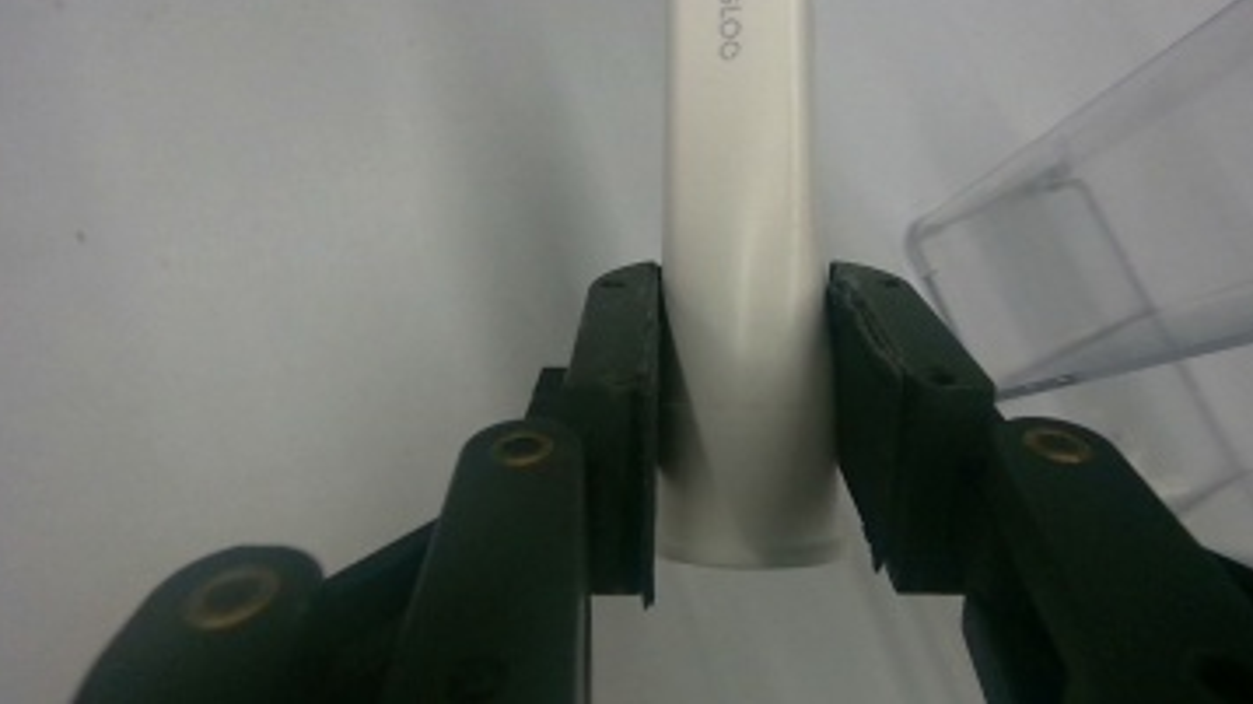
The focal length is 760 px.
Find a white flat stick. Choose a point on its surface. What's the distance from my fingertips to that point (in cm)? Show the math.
Where the fingertips would meet: at (734, 327), depth ~ 11.2 cm
White flat stick: at (740, 194), depth ~ 9.1 cm
Forward = object depth - fingertip depth = 9.1 - 11.2 = -2.1 cm
Right of the fingertips ~ -0.1 cm
Down from the fingertips ~ -1.7 cm
Distance = sqrt(forward**2 + right**2 + down**2) = sqrt((-2.1)**2 + (-0.1)**2 + (-1.7)**2) = 2.7 cm
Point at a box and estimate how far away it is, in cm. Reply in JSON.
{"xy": [1195, 215], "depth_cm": 10.9}
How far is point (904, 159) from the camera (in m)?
0.183
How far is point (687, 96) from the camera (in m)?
0.093
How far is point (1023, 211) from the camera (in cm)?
14.1
